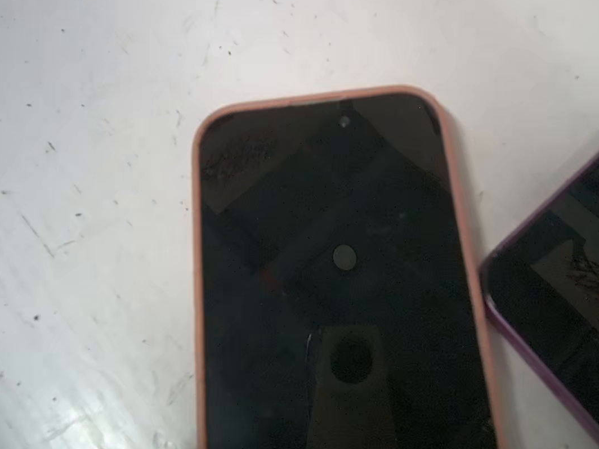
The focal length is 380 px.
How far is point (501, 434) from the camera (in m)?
0.09
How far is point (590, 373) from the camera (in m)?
0.10
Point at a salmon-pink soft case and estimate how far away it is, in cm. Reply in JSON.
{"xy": [347, 313], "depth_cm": 9.9}
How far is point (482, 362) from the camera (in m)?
0.10
